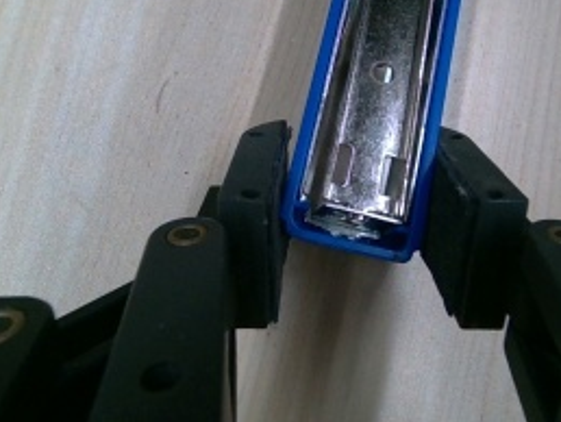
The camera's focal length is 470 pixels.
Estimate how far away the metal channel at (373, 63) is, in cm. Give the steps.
Real size ≈ 1.8 cm
Edge pixels: (336, 55), (432, 77)
Size in the image = √((432 − 336)² + (77 − 55)²) = 98 px
Depth = focal length × real size ÷ size in the image = 470 × 1.8 ÷ 98 = 8.6 cm
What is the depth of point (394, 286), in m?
0.115
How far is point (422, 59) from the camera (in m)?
0.086
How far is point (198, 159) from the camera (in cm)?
11.6
